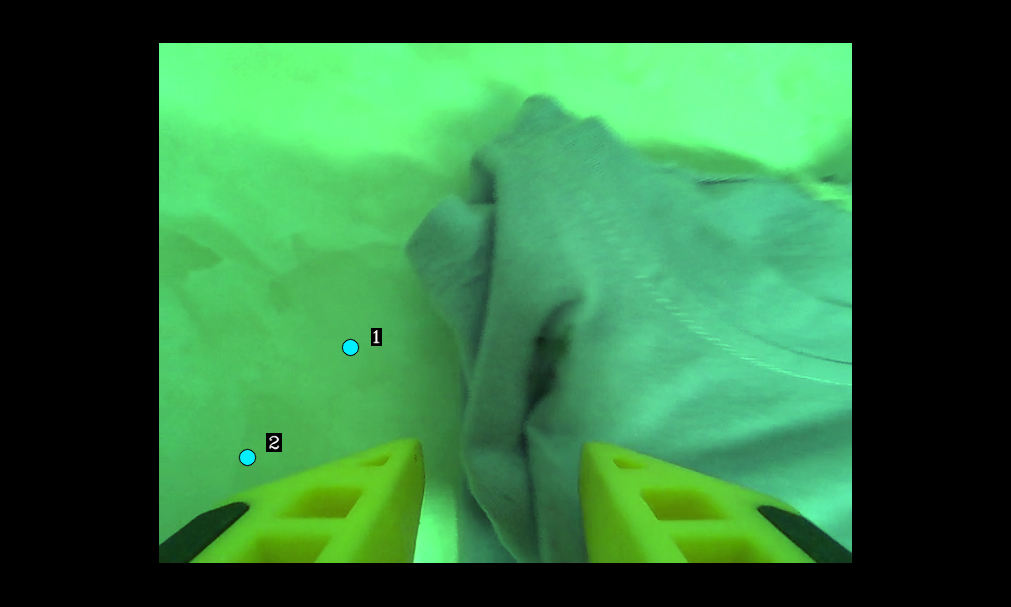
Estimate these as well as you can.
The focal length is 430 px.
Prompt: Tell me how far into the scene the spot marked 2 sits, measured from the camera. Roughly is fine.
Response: Estimated at 4 inches.

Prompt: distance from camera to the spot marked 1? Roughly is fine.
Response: The spot marked 1 sits about 4 inches away.

